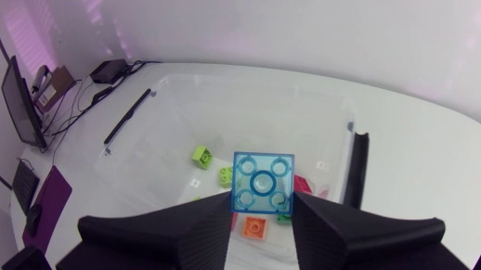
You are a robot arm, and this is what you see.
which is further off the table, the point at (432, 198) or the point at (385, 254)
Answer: the point at (385, 254)
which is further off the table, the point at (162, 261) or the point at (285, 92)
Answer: the point at (162, 261)
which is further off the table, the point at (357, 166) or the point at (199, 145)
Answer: the point at (357, 166)
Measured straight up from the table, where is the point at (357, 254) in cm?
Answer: 27.9 centimeters
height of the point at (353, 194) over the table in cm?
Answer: 16.6 centimeters
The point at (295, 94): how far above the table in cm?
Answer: 16.9 centimeters
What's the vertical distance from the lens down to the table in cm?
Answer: 32.6 centimeters
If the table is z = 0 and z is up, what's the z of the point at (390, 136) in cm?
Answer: 0.0 centimeters
